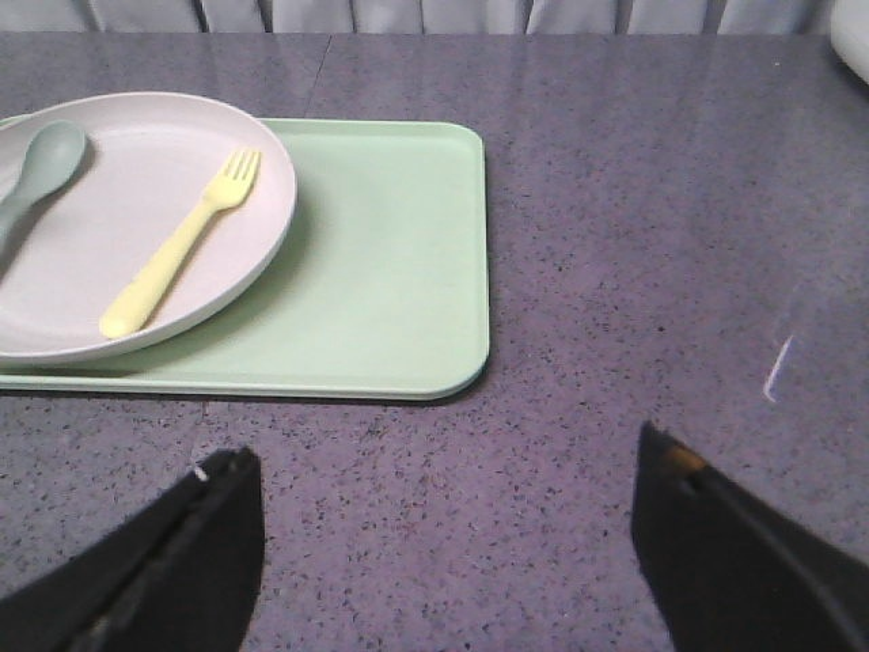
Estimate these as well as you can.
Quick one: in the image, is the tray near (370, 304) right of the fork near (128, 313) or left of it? right
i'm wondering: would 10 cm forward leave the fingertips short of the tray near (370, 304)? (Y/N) Y
